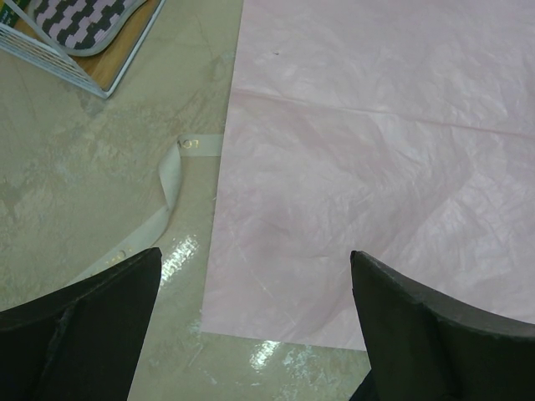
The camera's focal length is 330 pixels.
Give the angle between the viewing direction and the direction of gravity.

Approximately 7 deg

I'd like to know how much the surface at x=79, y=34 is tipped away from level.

Approximately 5 deg

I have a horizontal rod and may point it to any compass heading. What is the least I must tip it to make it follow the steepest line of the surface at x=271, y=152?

Approximately 1 deg

